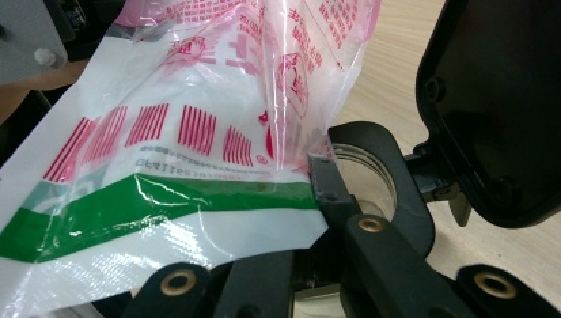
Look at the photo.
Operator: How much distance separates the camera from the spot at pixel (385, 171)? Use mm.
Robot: The camera is 129 mm from the spot at pixel (385, 171).
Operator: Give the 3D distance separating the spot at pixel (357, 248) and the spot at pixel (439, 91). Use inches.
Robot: Somewhere around 3.3 in.
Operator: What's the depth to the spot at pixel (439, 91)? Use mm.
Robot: About 116 mm.
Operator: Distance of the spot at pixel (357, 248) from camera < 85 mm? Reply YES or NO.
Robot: YES
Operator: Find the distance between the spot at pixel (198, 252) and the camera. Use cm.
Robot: 6.5 cm or so.
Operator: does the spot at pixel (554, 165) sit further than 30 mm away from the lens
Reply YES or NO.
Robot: YES
